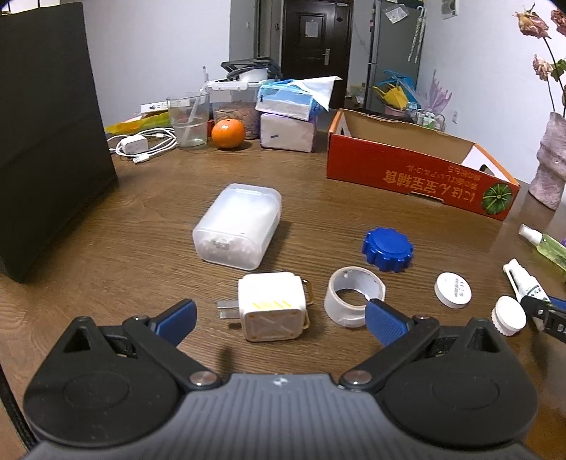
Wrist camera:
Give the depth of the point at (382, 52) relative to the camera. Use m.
2.178 m

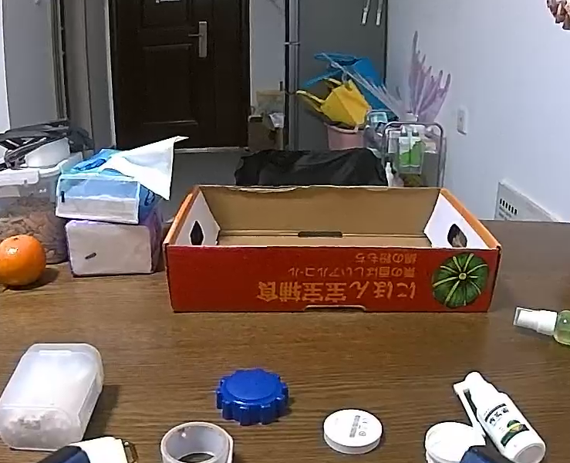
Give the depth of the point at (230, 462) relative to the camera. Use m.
0.330 m

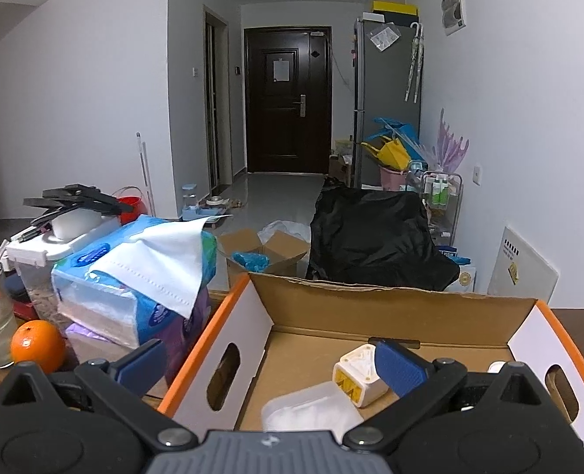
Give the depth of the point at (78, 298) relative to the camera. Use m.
0.217 m

